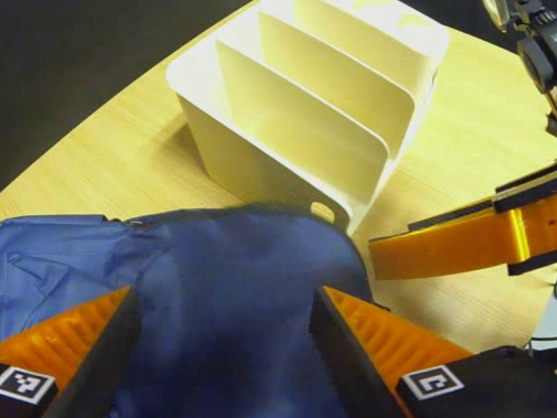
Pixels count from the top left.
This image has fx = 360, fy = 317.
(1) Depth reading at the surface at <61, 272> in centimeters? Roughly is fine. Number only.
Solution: 31
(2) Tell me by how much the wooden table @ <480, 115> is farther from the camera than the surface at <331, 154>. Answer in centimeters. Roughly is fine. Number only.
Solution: 11
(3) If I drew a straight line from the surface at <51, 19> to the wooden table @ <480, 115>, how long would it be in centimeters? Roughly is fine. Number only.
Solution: 66
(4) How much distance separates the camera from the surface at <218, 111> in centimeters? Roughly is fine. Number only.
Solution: 43
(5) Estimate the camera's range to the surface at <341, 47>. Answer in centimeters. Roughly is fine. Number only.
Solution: 45
